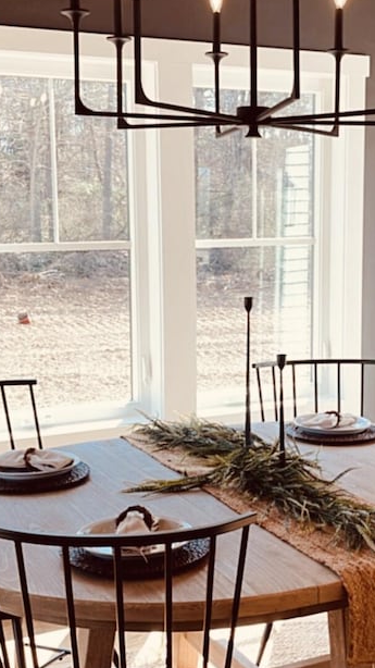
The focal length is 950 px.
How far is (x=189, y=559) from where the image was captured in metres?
1.84

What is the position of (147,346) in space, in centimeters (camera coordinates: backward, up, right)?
(-382, -5, -16)

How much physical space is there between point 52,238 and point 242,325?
0.89 metres

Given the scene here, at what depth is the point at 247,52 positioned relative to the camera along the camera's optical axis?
377cm

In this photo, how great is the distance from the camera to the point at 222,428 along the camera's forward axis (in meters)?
2.71

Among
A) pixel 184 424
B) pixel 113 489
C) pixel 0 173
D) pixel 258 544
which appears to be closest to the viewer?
pixel 258 544

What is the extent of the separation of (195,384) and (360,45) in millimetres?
1596

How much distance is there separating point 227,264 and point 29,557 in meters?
2.23

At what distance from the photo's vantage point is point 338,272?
4083 mm

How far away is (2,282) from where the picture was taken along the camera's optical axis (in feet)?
11.7

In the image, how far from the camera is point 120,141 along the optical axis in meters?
3.68

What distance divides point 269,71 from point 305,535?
241 centimetres

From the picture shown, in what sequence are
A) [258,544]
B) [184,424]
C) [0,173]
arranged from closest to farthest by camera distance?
1. [258,544]
2. [184,424]
3. [0,173]

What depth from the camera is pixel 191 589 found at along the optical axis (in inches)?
68.5

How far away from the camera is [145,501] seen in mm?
2207

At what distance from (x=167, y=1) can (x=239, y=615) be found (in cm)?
258

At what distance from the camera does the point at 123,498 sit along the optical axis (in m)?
2.24

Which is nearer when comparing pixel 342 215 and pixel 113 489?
pixel 113 489

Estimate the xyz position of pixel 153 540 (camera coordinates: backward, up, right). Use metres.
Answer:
(-1.54, -0.33, -0.05)

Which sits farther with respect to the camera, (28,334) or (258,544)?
(28,334)

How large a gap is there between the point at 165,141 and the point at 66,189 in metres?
0.42

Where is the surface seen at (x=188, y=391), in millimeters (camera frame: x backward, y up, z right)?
(-3824, -230, 6)

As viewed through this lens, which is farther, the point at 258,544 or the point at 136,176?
the point at 136,176
